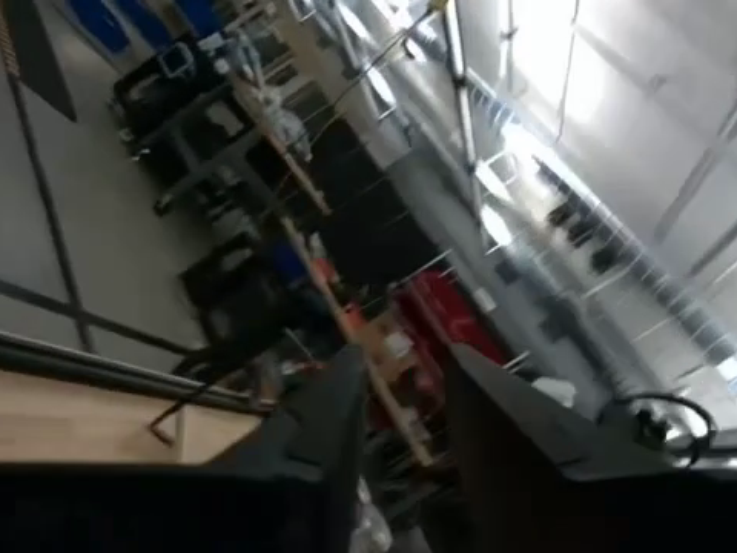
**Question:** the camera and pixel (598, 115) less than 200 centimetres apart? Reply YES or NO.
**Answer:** NO

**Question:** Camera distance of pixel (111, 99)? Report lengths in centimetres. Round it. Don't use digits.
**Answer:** Three hundred ninety-five centimetres

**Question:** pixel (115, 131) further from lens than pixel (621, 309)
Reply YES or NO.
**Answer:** NO

